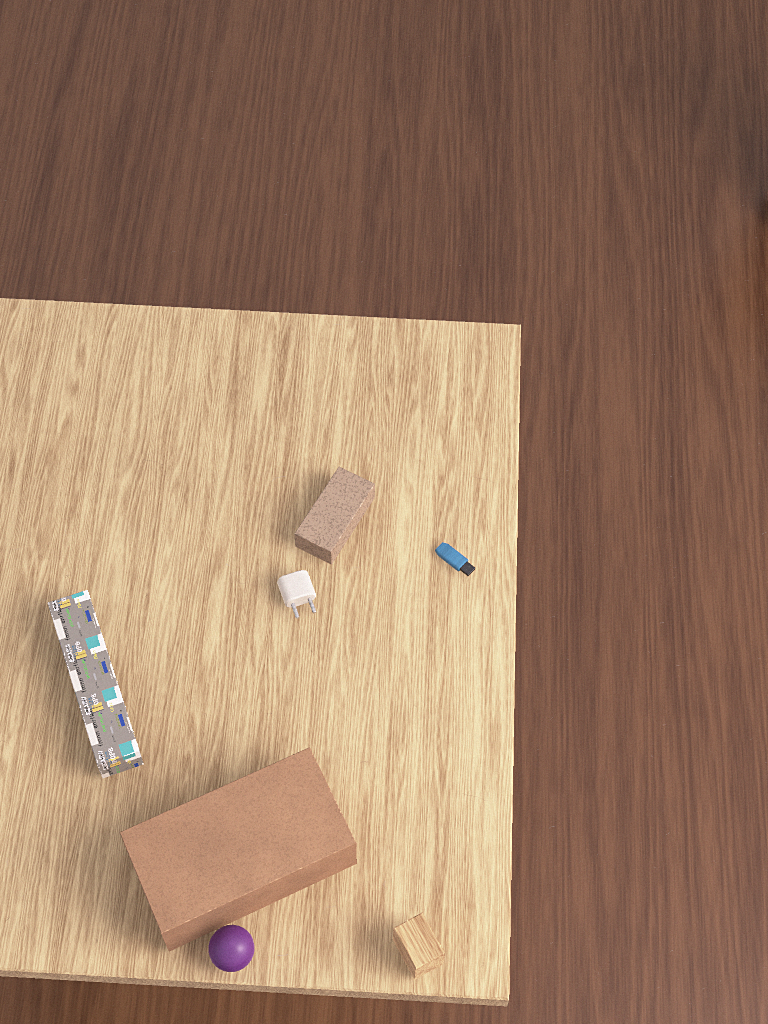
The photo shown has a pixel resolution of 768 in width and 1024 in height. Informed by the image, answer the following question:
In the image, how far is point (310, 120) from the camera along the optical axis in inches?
117.05

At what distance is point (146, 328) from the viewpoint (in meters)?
1.896

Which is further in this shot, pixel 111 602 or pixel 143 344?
pixel 143 344

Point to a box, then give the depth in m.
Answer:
[95, 684], 1.629 m

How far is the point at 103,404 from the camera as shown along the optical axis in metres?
1.843

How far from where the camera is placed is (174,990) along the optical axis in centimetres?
219.1

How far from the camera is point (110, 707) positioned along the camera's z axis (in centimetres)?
161.7

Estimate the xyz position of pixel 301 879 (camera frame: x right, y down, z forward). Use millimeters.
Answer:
(-80, 355, 1537)

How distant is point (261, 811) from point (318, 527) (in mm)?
338

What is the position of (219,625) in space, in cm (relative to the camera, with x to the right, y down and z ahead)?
(-17.6, 12.2, 170.6)

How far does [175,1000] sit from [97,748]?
2.399 feet

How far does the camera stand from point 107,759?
62.57 inches

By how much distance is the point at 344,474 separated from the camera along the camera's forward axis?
1.763 metres

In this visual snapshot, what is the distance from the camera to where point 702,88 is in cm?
302.1

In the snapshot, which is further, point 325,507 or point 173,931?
point 325,507

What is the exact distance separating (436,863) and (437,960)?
108 mm

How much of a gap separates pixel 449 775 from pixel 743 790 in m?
0.861

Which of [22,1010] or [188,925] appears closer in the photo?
[188,925]
